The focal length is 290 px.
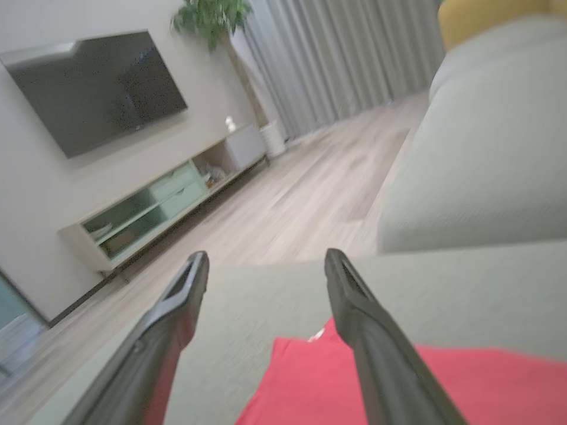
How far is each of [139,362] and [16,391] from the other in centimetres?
189.2

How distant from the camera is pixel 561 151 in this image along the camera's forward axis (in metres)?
0.411

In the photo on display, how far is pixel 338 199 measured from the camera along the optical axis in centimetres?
155.0

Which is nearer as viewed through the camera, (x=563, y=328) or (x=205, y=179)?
(x=563, y=328)

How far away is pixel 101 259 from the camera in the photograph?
182.8 cm

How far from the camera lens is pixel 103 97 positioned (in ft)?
6.895

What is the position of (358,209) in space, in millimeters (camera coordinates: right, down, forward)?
(338, -13, 1346)

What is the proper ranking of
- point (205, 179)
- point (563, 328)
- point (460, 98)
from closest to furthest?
point (563, 328), point (460, 98), point (205, 179)

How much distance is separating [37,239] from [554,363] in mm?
2318

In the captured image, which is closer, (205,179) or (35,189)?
(35,189)

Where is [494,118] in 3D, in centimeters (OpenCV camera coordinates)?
(40.5, -18.0, 59.4)

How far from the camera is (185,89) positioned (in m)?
2.814

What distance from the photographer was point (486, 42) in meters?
1.580

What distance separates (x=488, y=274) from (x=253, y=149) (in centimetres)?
281.5

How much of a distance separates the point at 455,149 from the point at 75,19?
2.771 meters

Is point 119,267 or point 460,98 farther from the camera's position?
point 119,267

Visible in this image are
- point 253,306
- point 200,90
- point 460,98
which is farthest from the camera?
point 200,90

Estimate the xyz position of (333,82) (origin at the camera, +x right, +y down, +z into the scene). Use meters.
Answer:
(0.571, -1.485, 3.492)

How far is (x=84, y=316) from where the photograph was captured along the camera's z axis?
5.413ft

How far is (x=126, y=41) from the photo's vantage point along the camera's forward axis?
91.43 inches

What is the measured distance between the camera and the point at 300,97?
147.27 inches

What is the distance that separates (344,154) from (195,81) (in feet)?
5.715

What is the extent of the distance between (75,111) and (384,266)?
92.64 inches
